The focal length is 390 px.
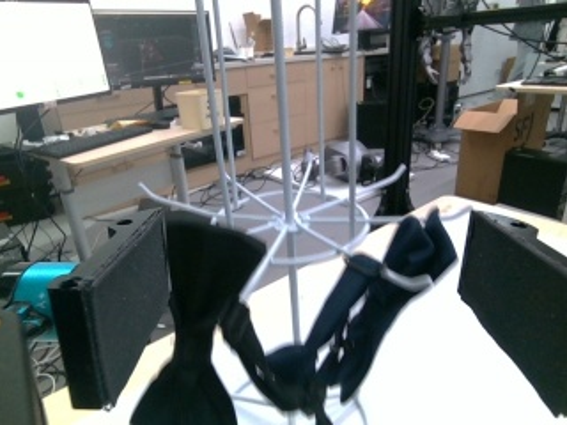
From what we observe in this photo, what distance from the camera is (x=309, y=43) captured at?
11.553 ft

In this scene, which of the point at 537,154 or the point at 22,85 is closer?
the point at 22,85

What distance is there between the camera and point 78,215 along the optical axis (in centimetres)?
163.9

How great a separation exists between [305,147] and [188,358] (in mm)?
3034

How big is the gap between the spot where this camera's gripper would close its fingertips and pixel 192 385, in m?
0.091

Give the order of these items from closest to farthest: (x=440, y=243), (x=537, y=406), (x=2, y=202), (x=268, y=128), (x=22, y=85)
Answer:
(x=440, y=243) < (x=537, y=406) < (x=22, y=85) < (x=2, y=202) < (x=268, y=128)

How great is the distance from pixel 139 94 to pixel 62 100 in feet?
3.069

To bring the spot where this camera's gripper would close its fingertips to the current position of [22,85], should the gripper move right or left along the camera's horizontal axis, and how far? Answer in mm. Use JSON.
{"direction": "left", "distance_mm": 928}

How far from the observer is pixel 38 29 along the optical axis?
4.357 ft

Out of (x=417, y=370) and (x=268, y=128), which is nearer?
(x=417, y=370)

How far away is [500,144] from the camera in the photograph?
83.47 inches

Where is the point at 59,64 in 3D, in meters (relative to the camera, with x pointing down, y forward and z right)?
(-0.552, 1.409, -0.836)

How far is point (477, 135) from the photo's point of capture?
2202 mm

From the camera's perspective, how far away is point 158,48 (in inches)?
68.04

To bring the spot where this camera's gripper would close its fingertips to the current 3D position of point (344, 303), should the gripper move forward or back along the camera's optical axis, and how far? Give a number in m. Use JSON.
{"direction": "forward", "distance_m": 0.069}

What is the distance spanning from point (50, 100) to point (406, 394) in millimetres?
1558

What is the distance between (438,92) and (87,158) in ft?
10.323

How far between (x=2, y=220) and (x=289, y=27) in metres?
2.642

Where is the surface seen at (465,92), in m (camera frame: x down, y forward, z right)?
(-1.194, 3.851, 1.811)

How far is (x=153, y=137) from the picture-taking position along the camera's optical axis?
148.2 centimetres

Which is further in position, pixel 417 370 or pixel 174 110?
pixel 174 110

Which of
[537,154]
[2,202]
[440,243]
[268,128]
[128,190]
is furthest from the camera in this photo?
[268,128]

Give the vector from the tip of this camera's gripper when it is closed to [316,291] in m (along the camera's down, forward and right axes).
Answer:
(0.099, 0.406, 0.036)

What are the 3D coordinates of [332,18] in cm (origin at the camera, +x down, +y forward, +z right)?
(-176.0, 348.0, 44.1)

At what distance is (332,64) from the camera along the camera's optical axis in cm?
329.0

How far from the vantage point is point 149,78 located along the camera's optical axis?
174.1 cm

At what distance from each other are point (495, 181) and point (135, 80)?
6.506ft
